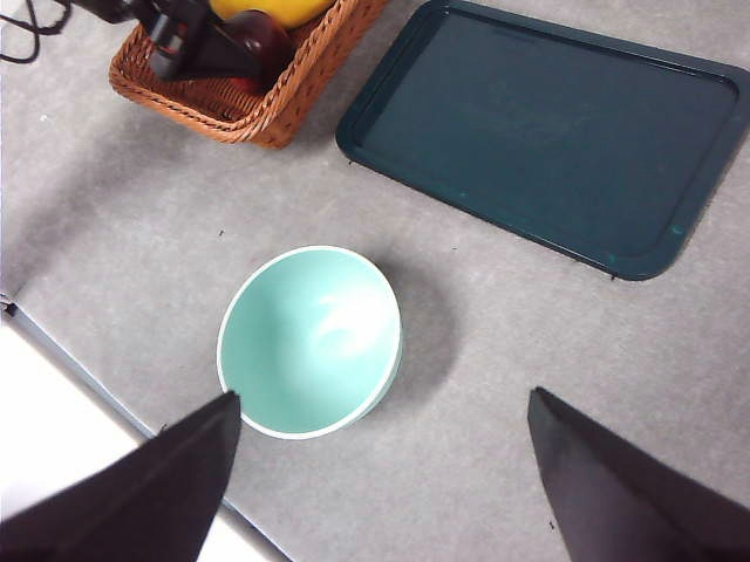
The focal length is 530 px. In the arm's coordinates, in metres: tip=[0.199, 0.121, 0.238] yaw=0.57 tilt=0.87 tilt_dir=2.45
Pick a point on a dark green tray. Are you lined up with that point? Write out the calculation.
Dark green tray: pixel (590, 143)
Going straight down, the gripper lands at: (508, 483)
Error right in the picture ≈ 0.076 m
Error up in the picture ≈ 0.217 m
Picture right, in the arm's axes = (cos(yaw), sin(yaw)) = (cos(0.57), sin(0.57)) = (0.842, 0.540)
Picture up, in the arm's axes = (-sin(yaw), cos(yaw)) = (-0.540, 0.842)
Move = error right · picture right + error up · picture up = 0.076 · (0.842, 0.540) + 0.217 · (-0.540, 0.842) = (-0.053, 0.224) m
Goal = tip + move = (0.199, 0.121) + (-0.053, 0.224) = (0.146, 0.345) m
Length of the move = √((-0.053)² + 0.224²) = 0.230 m
Lined up (within 0.02 m)? 0.230 ≥ 0.02, so no
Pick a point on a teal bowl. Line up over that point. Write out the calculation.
Teal bowl: pixel (308, 350)
Going straight down, the gripper lands at: (508, 483)
Error right in the picture ≈ -0.129 m
Error up in the picture ≈ 0.088 m
Picture right, in the arm's axes = (cos(yaw), sin(yaw)) = (cos(0.57), sin(0.57)) = (0.842, 0.540)
Picture up, in the arm's axes = (-sin(yaw), cos(yaw)) = (-0.540, 0.842)
Move = error right · picture right + error up · picture up = -0.129 · (0.842, 0.540) + 0.088 · (-0.540, 0.842) = (-0.156, 0.004) m
Goal = tip + move = (0.199, 0.121) + (-0.156, 0.004) = (0.043, 0.125) m
Length of the move = √((-0.156)² + 0.004²) = 0.156 m
Already lined up (within 0.02 m)? 0.156 ≥ 0.02, so no
